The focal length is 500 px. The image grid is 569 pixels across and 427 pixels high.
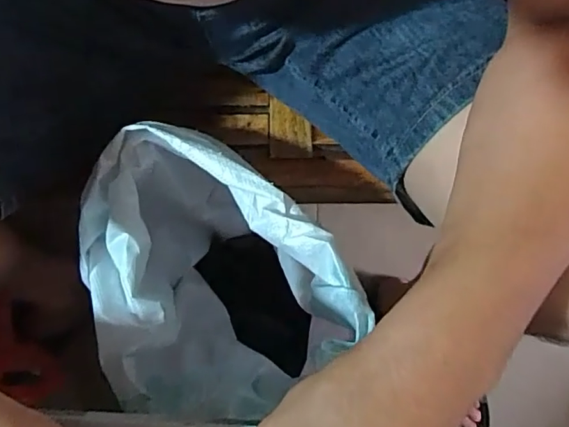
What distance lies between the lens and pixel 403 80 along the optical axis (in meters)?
0.368

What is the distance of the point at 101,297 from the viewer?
0.479 meters

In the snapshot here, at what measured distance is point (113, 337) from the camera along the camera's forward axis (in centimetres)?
47.6

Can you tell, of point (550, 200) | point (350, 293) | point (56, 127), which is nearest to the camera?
point (550, 200)

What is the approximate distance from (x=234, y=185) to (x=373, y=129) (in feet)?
0.405

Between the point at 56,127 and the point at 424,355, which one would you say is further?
the point at 56,127

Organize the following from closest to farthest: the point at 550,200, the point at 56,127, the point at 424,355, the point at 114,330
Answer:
the point at 424,355
the point at 550,200
the point at 56,127
the point at 114,330

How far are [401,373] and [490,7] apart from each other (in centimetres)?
27.8

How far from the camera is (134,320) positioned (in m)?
0.479

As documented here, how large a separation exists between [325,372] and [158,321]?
0.292m

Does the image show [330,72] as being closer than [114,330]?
Yes

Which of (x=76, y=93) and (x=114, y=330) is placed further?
(x=114, y=330)

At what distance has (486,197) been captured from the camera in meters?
0.247

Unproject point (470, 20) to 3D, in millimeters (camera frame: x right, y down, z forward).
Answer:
(132, -137, 353)

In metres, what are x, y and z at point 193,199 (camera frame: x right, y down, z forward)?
(-0.097, -0.015, 0.534)

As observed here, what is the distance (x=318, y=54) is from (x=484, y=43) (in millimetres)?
137

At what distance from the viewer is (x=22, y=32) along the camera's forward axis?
401mm

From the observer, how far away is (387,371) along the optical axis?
209mm

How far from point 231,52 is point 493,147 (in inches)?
11.31

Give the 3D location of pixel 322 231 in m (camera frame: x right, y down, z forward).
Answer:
(0.031, 0.015, 0.403)

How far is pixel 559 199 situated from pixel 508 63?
0.092 metres

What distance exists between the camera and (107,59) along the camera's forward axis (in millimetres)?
442

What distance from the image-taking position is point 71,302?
0.676m
